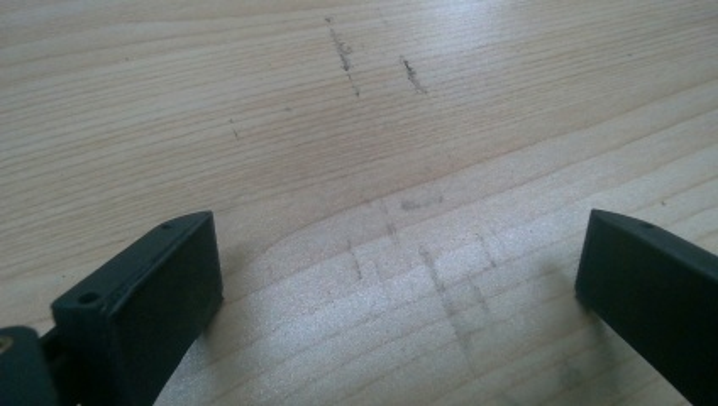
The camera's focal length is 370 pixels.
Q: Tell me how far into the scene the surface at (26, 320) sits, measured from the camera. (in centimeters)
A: 9.4
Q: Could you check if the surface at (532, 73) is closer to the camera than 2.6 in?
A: No
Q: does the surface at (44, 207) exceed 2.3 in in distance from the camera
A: Yes
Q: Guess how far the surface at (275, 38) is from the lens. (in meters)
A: 0.139
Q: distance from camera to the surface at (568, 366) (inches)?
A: 3.5
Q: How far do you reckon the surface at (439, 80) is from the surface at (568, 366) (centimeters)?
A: 9.5
